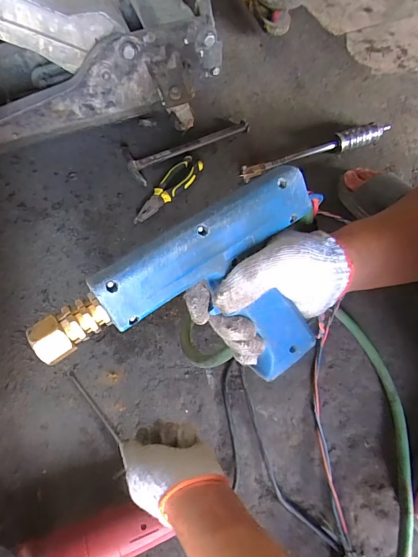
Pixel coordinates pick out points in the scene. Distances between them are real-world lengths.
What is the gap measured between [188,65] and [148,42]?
0.331 feet

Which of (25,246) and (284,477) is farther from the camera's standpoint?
(25,246)

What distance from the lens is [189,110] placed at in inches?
30.81

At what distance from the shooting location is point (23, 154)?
836 mm

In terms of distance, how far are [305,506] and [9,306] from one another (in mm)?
610

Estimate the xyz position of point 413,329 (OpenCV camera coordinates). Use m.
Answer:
(0.365, 0.092, 0.618)

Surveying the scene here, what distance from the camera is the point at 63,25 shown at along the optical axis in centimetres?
69.8

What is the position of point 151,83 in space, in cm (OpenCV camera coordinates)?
(-13.7, -46.3, 81.9)

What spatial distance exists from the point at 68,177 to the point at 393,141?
0.77m

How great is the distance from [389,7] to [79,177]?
3.417 feet

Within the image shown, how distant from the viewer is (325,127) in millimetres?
844

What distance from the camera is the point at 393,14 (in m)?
1.02

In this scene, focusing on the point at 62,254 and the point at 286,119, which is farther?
the point at 286,119

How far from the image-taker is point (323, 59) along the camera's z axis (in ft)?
3.16

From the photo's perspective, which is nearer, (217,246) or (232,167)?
(217,246)

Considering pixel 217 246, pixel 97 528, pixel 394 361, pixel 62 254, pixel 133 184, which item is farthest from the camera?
pixel 133 184

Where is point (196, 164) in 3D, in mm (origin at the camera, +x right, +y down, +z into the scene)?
(-29, -254, 771)

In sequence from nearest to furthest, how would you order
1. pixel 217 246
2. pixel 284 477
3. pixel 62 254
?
pixel 217 246 → pixel 284 477 → pixel 62 254

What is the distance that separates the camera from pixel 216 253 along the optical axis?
0.784ft

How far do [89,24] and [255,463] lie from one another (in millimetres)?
882

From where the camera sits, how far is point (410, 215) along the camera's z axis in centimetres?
35.2

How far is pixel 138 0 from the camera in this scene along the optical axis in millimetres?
800

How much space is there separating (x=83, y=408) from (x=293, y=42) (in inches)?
41.71
